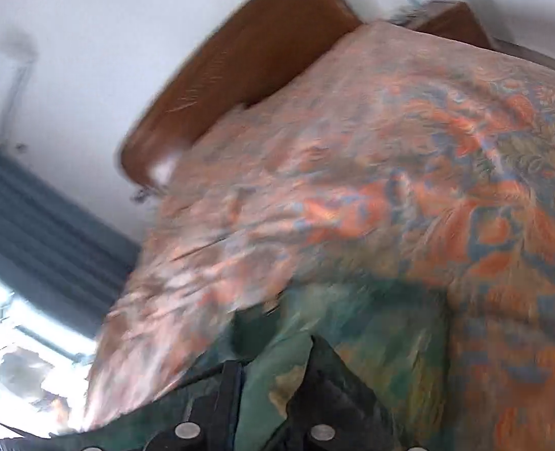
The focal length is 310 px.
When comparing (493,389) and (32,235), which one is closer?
(493,389)

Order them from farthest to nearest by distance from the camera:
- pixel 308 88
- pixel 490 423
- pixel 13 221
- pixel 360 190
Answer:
pixel 13 221 → pixel 308 88 → pixel 360 190 → pixel 490 423

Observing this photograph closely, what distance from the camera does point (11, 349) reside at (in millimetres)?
1726

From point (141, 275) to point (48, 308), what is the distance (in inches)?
42.54

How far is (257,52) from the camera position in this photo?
5.310 feet

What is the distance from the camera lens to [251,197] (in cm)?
95.7

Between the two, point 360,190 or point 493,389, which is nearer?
point 493,389

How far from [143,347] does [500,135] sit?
99.3 cm

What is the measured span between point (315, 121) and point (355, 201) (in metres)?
0.55

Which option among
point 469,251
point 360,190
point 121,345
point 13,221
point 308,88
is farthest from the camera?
point 13,221

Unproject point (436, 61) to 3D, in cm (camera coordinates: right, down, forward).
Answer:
(38.3, -41.4, 61.9)

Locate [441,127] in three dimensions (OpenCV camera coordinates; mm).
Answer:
(274, -176, 461)

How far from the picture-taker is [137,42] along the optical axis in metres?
1.64

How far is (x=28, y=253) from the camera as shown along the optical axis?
180.5cm

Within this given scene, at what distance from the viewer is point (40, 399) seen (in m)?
1.68

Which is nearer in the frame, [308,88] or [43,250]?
[308,88]

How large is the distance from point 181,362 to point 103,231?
230.7 cm

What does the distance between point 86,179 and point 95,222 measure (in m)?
0.42

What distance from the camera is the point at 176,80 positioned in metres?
1.74

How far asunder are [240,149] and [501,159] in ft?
3.91

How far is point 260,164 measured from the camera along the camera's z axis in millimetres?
1079

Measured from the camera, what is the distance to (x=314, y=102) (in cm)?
111.2

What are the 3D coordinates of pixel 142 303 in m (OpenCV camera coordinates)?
(-0.517, 0.285, 1.097)
